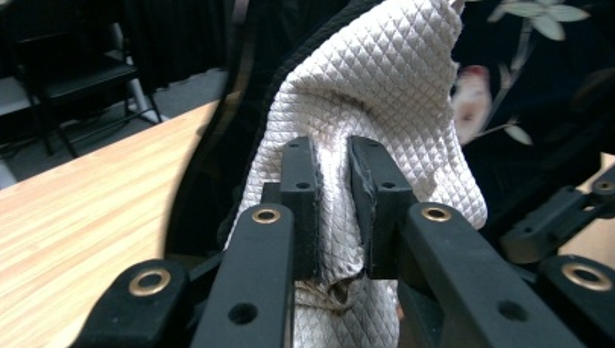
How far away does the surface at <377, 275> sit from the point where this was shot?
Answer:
3.3 inches, roughly.
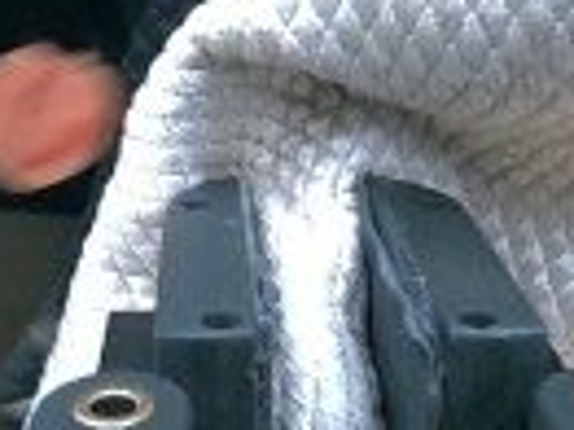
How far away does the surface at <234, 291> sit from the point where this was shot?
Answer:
3.3 inches, roughly.
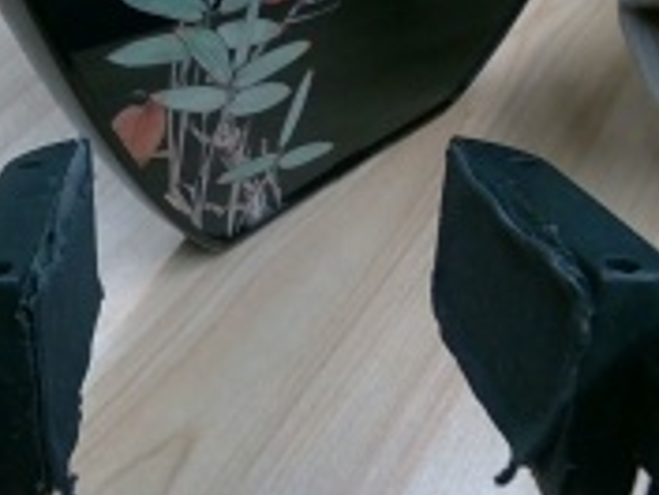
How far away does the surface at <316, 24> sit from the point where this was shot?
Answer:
6.8 inches, roughly.
